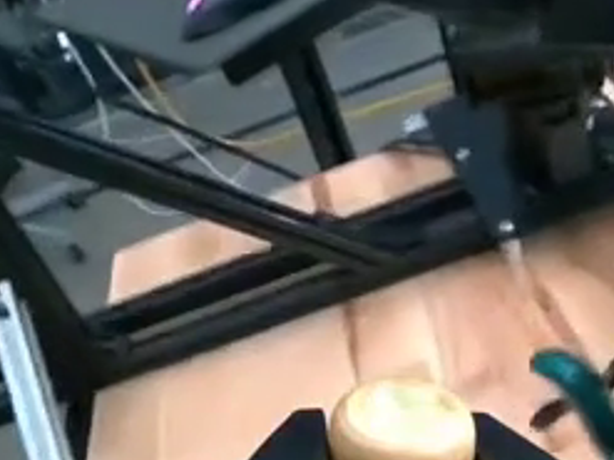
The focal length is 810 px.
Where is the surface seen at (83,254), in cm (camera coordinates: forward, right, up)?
(260.1, -71.4, -8.4)

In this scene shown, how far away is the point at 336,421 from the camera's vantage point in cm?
9.2

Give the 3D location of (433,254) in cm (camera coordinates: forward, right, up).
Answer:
(54.4, 8.6, -1.8)

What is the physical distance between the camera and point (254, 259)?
600 millimetres

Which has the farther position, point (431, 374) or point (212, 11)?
point (212, 11)

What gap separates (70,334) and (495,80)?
0.326 metres

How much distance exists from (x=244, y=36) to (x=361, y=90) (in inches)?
80.29

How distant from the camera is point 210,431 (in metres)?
0.499

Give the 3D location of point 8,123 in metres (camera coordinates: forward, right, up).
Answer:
(0.474, -0.171, 0.060)

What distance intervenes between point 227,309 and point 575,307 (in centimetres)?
23.6

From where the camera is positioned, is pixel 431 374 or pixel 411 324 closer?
pixel 431 374

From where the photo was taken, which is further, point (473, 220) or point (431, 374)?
point (473, 220)

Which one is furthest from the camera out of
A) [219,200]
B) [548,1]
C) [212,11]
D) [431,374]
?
[212,11]

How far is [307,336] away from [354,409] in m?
0.453

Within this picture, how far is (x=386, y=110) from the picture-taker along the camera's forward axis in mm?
2716

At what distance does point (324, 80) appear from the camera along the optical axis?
1.613m

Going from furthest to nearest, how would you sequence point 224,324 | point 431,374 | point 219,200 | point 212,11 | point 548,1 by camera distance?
point 212,11, point 224,324, point 219,200, point 431,374, point 548,1

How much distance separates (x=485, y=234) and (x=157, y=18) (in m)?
0.663

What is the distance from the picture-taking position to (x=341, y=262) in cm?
54.2

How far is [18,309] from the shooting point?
1.707 feet

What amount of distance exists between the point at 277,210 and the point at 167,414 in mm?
153

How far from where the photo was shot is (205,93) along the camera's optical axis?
11.201 ft

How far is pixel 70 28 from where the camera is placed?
1.215m
